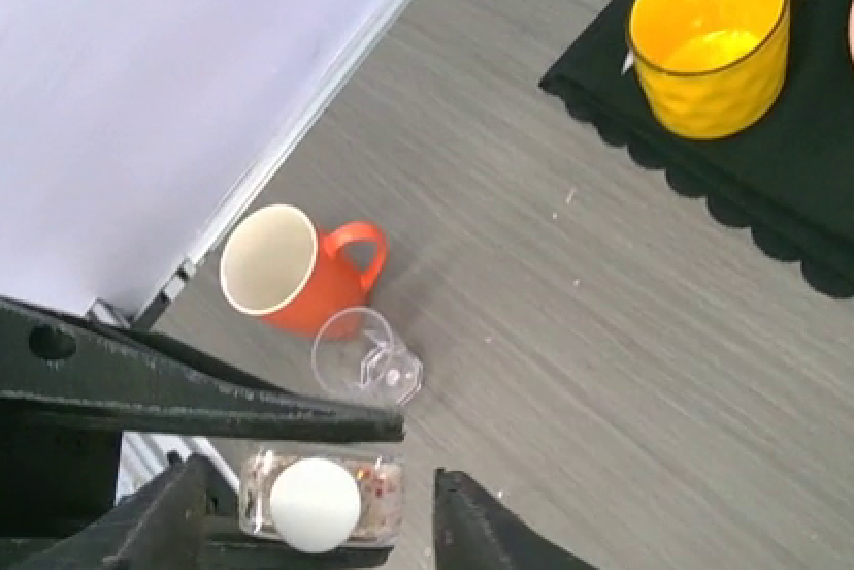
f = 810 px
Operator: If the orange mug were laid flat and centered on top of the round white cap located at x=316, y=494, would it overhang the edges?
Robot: Yes.
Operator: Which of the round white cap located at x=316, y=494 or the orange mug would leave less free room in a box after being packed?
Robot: The orange mug.
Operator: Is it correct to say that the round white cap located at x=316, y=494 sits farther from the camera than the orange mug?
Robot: No.
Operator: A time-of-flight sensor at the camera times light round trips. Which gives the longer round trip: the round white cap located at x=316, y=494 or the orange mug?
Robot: The orange mug.
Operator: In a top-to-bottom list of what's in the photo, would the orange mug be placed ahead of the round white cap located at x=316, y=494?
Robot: Yes.
